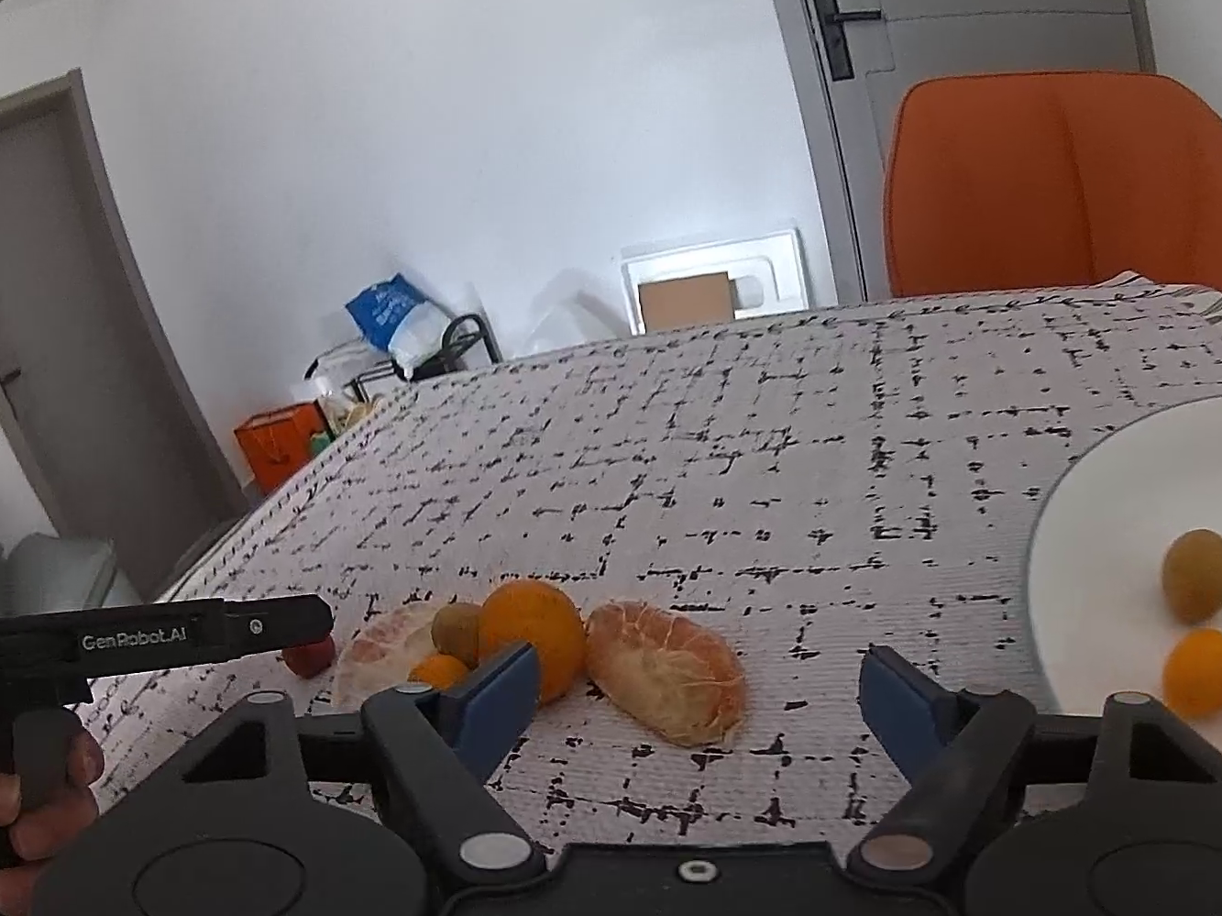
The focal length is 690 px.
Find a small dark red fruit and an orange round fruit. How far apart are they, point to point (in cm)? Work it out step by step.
Small dark red fruit: at (313, 665), depth ≈ 26.0 cm
Orange round fruit: at (522, 612), depth ≈ 21.4 cm
Difference across the image ≈ 11.8 cm
Depth difference = 26.0 - 21.4 = 4.6 cm
Total distance = sqrt(difference across the image^2 + depth difference^2) = sqrt(11.8^2 + 4.6^2) = 12.7 cm
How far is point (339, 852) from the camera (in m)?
0.051
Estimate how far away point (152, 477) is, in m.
2.026
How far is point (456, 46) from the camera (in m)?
1.455
